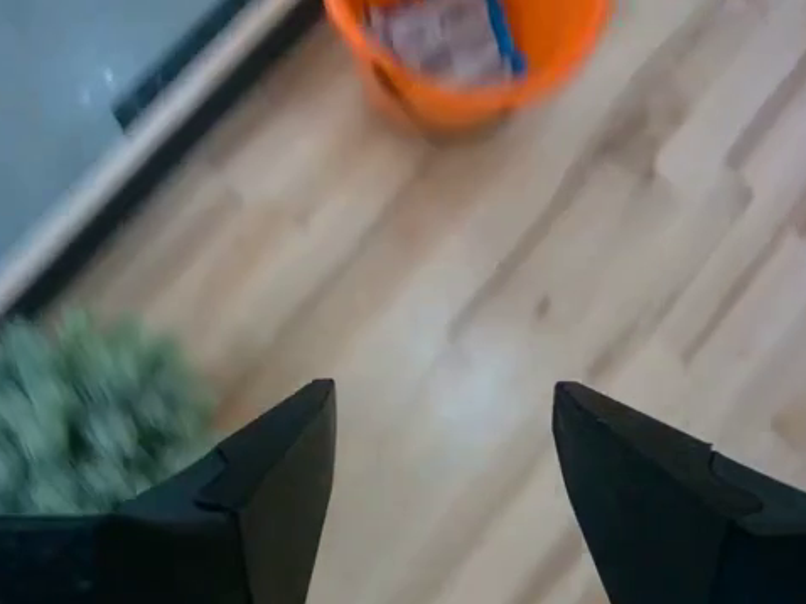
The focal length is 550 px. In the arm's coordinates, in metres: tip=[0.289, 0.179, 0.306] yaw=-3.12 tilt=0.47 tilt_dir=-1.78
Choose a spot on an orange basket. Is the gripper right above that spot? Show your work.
Orange basket: at (410, 86)
Where the gripper would land: (367, 377)
Error right in the image ≈ 0.015 m
Error up in the image ≈ 0.155 m
Image right, in the arm's axes = (cos(yaw), sin(yaw)) = (cos(-3.12), sin(-3.12)) = (-1.000, -0.022)
Image up, in the arm's axes = (-sin(yaw), cos(yaw)) = (0.022, -1.000)
Move = error right × image right + error up × image up = 0.015 × (-1.000, -0.022) + 0.155 × (0.022, -1.000) = (-0.012, -0.155) m
Target = tip + move = (0.289, 0.179) + (-0.012, -0.155) = (0.277, 0.024) m
Distance to move = √((-0.012)² + (-0.155)²) = 0.155 m
Lined up (within 0.02 m)? 0.155 ≥ 0.02, so no
